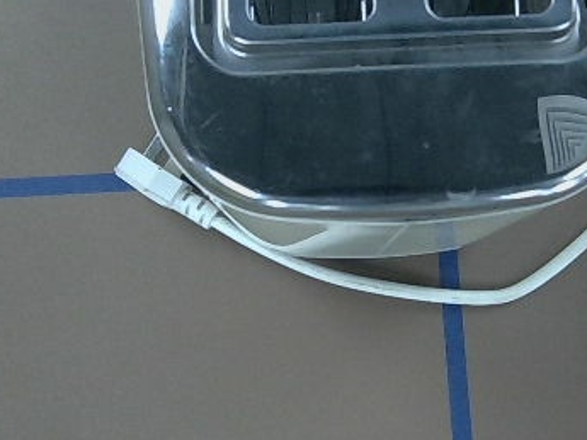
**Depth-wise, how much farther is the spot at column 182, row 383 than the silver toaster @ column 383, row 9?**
0.173 metres

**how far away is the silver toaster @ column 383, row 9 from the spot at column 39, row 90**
0.253 metres

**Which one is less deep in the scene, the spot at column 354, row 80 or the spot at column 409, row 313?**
The spot at column 354, row 80

